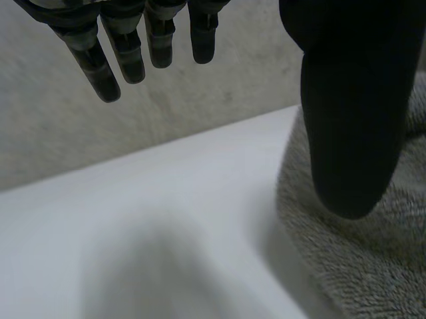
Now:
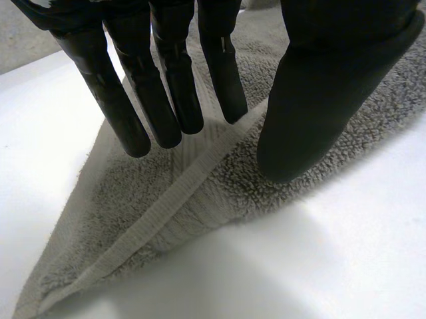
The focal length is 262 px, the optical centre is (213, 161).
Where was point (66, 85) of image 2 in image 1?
[105, 213]
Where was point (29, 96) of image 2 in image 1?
[66, 217]
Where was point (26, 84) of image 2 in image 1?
[71, 197]
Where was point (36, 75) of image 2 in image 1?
[85, 186]
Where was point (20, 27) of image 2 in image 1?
[90, 134]
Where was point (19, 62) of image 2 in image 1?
[78, 163]
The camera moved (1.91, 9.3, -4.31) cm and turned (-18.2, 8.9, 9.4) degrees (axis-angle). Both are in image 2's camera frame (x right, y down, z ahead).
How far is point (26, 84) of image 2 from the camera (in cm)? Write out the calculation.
Same point in image 1: (71, 197)
Lens distortion: small
Corrected for the turn = (71, 197) rotated by (18.2, -8.9, -9.4) degrees = (16, 141)
Parallax in y = 141 − 84 = 57 px
Pixels from centre = 141 − 161 = -20 px
Depth = (focal length × move down − pixels from centre × move ahead) ÷ parallax = (262 × 9.3 − (-20) × (-4.31)) ÷ 57 = (2436.6 − 86.2) ÷ 57 = 2350.4 ÷ 57 = 41.2 cm
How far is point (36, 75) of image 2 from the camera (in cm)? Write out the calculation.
Same point in image 1: (85, 186)
Lens distortion: small
Corrected for the turn = (85, 186) rotated by (18.2, -8.9, -9.4) degrees = (28, 127)
Parallax in y = 127 − 75 = 52 px
Pixels from centre = 127 − 161 = -34 px
Depth = (focal length × move down − pixels from centre × move ahead) ÷ parallax = (262 × 9.3 − (-34) × (-4.31)) ÷ 52 = (2436.6 − 146.54) ÷ 52 = 2290.06 ÷ 52 = 44.0 cm
